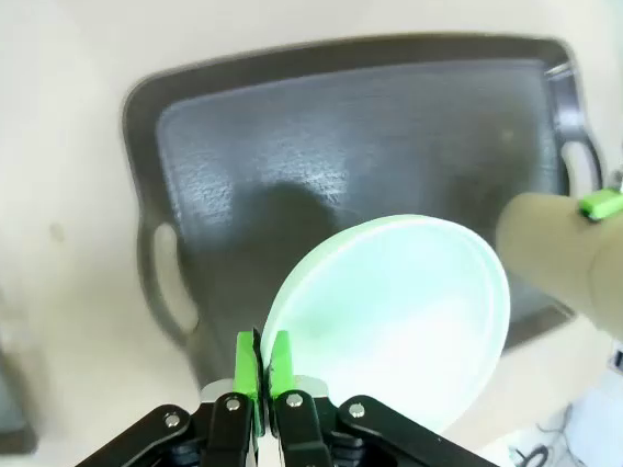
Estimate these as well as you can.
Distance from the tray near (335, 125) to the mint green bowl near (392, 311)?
16.9 cm

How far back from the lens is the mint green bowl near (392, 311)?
16.4 cm

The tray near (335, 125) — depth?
28.9 cm

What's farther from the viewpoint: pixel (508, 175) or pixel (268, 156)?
Pixel (508, 175)

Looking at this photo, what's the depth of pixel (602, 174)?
35.5 cm

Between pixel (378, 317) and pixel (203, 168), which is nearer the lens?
Pixel (378, 317)

